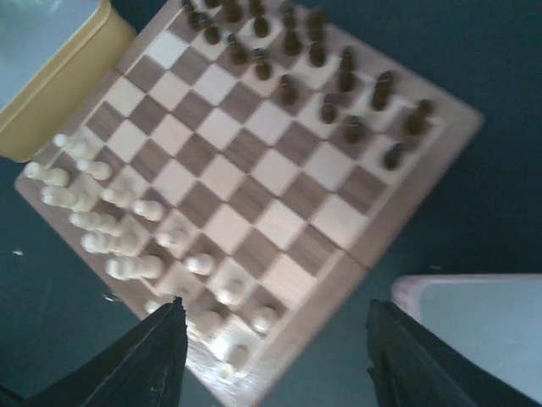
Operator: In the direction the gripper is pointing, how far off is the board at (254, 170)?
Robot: 17.9 centimeters
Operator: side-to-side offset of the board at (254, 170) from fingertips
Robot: 1.7 centimeters left
